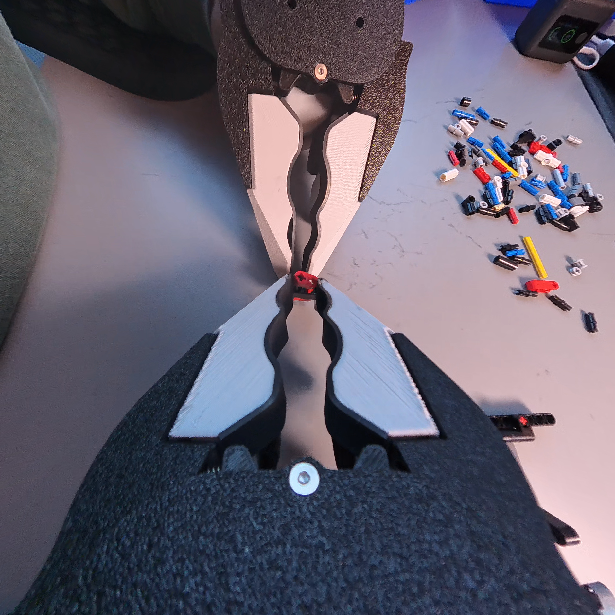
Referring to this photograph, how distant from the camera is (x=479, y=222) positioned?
0.756 ft

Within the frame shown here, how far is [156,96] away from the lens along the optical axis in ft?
0.701

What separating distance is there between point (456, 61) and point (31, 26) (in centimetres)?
40.7

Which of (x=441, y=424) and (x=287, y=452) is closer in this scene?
(x=441, y=424)

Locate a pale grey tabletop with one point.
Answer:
[129,233]

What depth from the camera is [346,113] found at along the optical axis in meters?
0.142

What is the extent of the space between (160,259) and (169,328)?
48mm

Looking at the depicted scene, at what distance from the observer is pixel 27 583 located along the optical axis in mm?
111

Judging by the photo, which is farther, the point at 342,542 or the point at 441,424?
the point at 441,424

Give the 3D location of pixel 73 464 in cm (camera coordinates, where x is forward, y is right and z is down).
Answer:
(12.8, -11.5, 7.6)

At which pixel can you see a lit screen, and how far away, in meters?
(564,29), 0.318 meters

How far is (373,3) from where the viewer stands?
116mm

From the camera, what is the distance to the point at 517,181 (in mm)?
248

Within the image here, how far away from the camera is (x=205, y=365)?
0.270 feet

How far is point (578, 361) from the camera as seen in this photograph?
198 mm

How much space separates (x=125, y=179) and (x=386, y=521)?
0.237m

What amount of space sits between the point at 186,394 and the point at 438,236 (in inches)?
8.61

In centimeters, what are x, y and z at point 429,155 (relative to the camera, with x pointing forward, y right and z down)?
(24.9, 11.4, -14.3)

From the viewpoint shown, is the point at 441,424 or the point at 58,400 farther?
the point at 58,400
